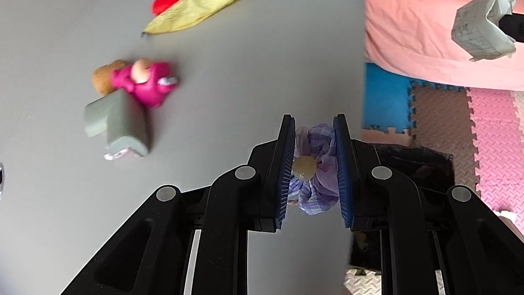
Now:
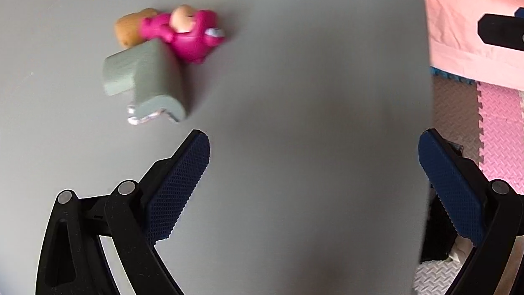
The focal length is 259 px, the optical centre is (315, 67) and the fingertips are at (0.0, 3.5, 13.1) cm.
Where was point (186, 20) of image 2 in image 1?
[143, 72]
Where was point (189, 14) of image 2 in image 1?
[145, 67]
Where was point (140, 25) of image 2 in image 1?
[111, 76]
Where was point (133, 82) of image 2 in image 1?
[106, 125]
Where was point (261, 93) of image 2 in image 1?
[206, 130]
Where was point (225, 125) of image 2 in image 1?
[179, 158]
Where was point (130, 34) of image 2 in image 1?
[105, 83]
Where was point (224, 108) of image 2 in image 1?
[178, 144]
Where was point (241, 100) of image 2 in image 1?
[190, 137]
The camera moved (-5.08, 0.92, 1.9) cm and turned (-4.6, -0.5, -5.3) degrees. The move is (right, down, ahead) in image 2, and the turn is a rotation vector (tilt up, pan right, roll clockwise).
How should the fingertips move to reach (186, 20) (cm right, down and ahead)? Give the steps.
In image 1: (143, 72)
Lens distortion: too large to triangulate
Estimated depth ~ 16.0 cm
Right of the camera ~ -9.0 cm
Down from the camera ~ -3.2 cm
Offset = (right, down, depth) - fingertips = (-9.0, -3.2, 16.0) - (0.0, 3.5, 13.1) = (-9.0, -6.7, 2.9) cm
If I closed now, would that point be between the fingertips? no
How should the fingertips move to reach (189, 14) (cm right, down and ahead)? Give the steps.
In image 1: (145, 67)
Lens distortion: too large to triangulate
Estimated depth ~ 16.4 cm
Right of the camera ~ -8.9 cm
Down from the camera ~ -3.7 cm
Offset = (right, down, depth) - fingertips = (-8.9, -3.7, 16.4) - (0.0, 3.5, 13.1) = (-8.9, -7.2, 3.3) cm
If I closed now, would that point be between the fingertips? no
